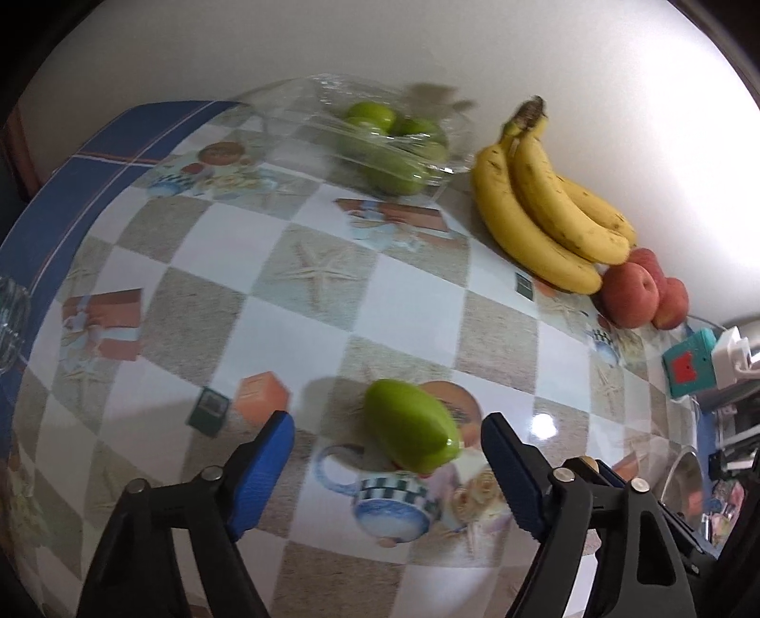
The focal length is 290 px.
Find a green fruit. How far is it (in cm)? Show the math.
Pixel: (415, 430)
Edge pixels: (379, 443), (440, 402)
Size in the image = √((440 − 379)² + (443 − 402)²) = 73 px
True size ≈ 3.5 cm
Depth = focal length × true size / size in the image = 290 × 3.5 / 73 = 13.9 cm
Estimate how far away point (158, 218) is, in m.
0.160
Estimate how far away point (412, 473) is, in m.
0.149
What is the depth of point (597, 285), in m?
0.227
